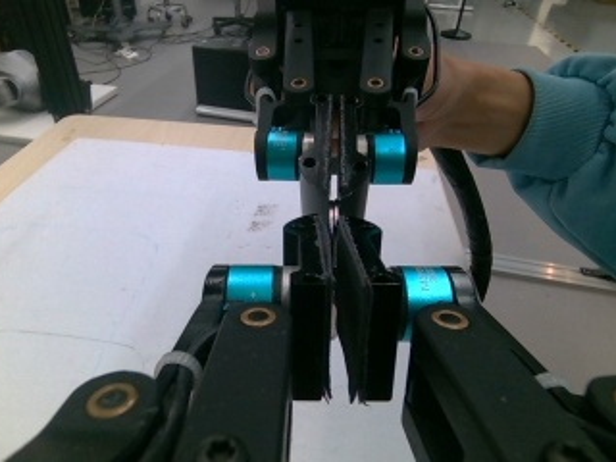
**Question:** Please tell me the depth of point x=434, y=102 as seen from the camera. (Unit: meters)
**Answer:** about 0.223 m

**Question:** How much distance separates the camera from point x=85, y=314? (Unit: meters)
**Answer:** about 0.338 m

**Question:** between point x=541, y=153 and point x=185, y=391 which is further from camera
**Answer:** point x=541, y=153

